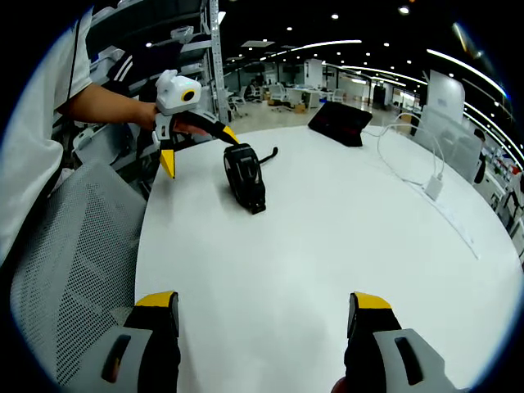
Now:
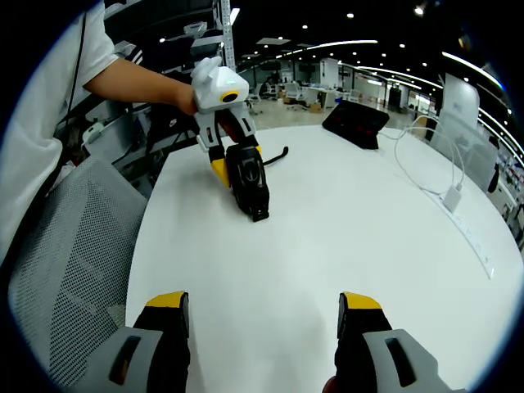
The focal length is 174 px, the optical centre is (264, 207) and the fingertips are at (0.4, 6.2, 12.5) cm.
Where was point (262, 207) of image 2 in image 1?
[259, 201]
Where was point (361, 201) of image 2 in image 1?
[348, 193]
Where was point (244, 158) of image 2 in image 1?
[242, 157]
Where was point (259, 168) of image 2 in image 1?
[256, 166]
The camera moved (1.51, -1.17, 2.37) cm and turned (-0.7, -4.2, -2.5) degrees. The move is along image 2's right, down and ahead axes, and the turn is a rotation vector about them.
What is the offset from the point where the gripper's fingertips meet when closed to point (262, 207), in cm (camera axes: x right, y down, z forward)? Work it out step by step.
Match in image 1: (259, 201)
Lens distortion: small
With the camera's turn undone = (259, 201) rotated by (0.7, 4.2, 2.5) degrees = (272, 199)
Shift in x = 272 - 262 = 10 px
Pixels from centre = 272 - 264 = 8 px
Depth = (focal length * move right - pixels from centre * move ahead) / shift = (174 * 1.51 - 8 * 2.37) / 10 = (262.74 - 18.96) / 10 = 243.78 / 10 = 24.4 cm
Right of the camera = (x - centre x) * depth / focal length = (262 - 264) * 24.4 / 174 = -0.3 cm
Down from the camera = (y - centre y) * depth / focal length = (207 - 207) * 24.4 / 174 = 0.0 cm
From the fingertips = (right, down, depth) - fingertips = (-0.3, 0.0, 24.4) - (0.4, 6.2, 12.5) = (-0.7, -6.2, 11.9) cm
Between the fingers? no
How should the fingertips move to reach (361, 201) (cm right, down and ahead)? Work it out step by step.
Match in image 1: (348, 193)
Lens distortion: too large to triangulate
Depth: about 25.3 cm
Right of the camera: about 15.8 cm
Down from the camera: about -1.1 cm
From the fingertips = (right, down, depth) - fingertips = (15.8, -1.1, 25.3) - (0.4, 6.2, 12.5) = (15.4, -7.3, 12.8) cm
Between the fingers? no
